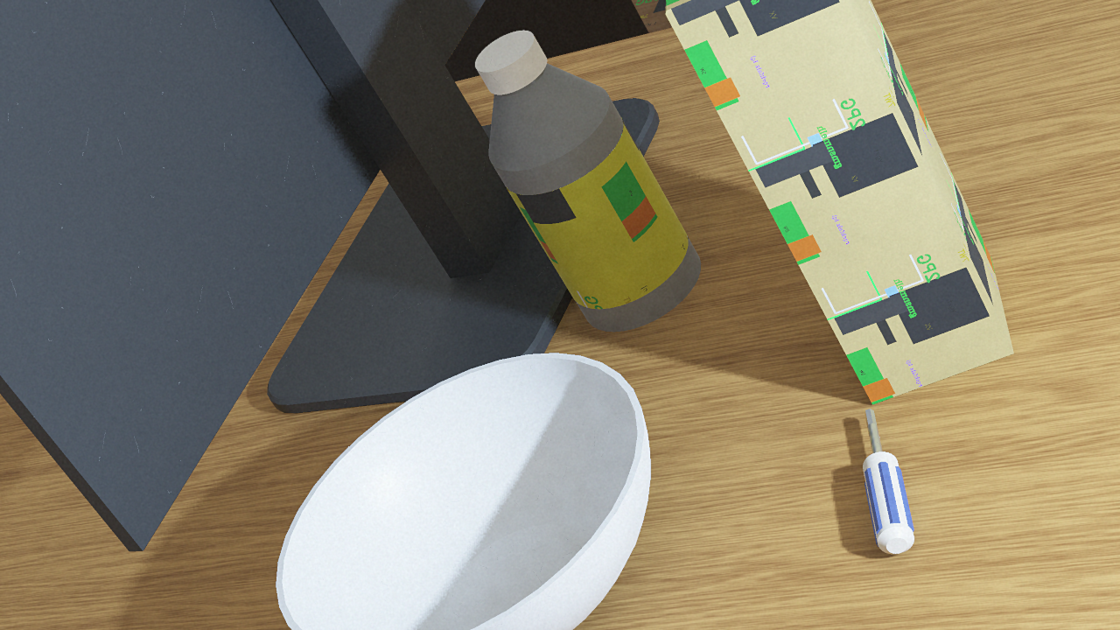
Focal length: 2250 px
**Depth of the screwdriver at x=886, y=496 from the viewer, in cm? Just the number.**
86.9

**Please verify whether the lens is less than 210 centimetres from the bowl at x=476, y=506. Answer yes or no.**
Yes.

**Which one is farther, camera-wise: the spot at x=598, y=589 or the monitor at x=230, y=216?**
monitor at x=230, y=216

